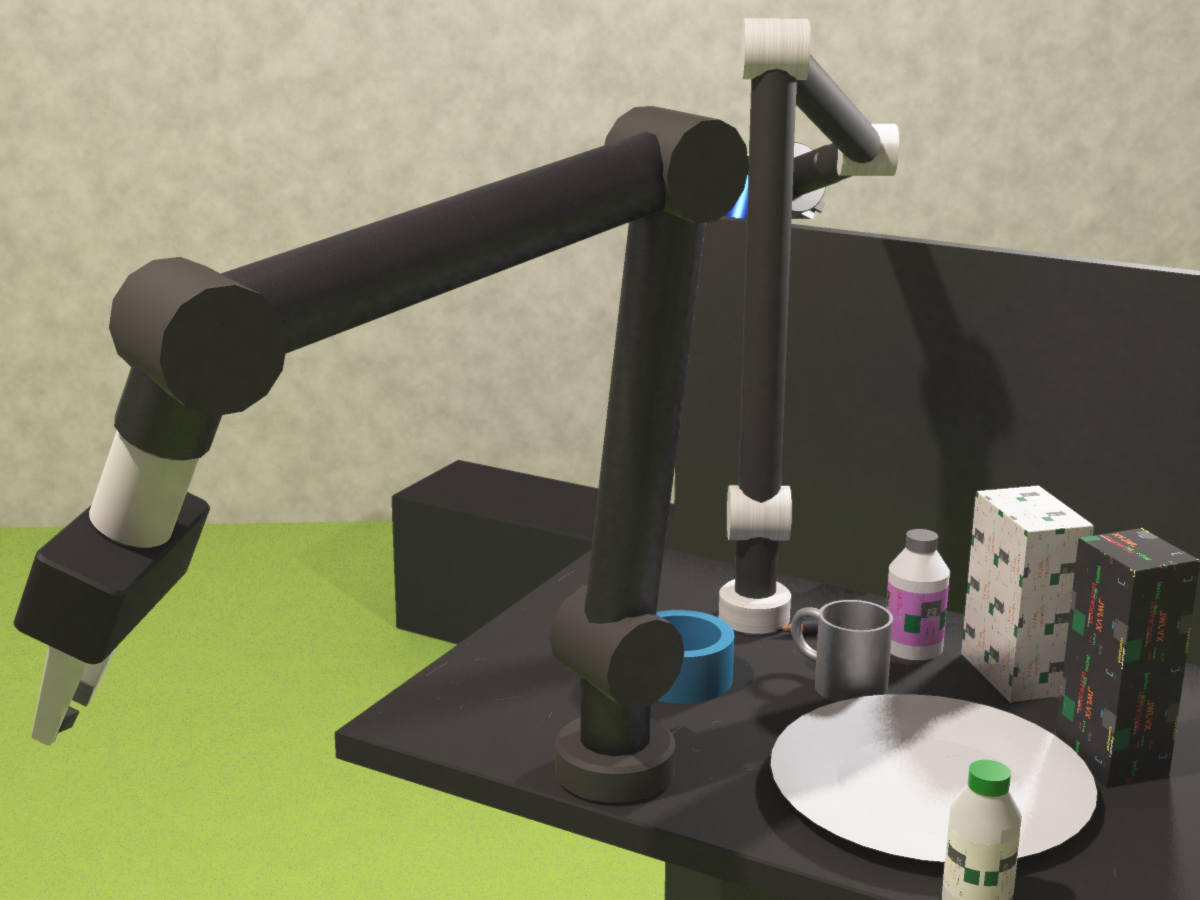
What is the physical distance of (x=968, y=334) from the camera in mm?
1815

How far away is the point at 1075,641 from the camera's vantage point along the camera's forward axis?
1.402m

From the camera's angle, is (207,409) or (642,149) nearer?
(207,409)

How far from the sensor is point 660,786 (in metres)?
1.364

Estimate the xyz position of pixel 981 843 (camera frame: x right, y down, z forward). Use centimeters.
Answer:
(27.6, 28.5, 118.6)

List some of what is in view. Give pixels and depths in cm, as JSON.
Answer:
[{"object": "mug", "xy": [848, 648], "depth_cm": 150.0}]

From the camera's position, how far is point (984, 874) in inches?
46.98

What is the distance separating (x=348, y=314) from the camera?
40.14 inches

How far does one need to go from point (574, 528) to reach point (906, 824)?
2046mm

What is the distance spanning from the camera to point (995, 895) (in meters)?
1.200

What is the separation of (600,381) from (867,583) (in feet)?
7.231

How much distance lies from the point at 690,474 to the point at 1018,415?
424 mm

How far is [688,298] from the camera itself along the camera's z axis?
1.258 m

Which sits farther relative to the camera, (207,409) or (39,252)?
(39,252)

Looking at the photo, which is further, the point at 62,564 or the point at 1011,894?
the point at 1011,894

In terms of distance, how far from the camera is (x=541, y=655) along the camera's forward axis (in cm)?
160.7

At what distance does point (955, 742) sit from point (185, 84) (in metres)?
2.905

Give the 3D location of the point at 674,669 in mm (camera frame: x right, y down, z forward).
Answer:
(61, 180, 1345)
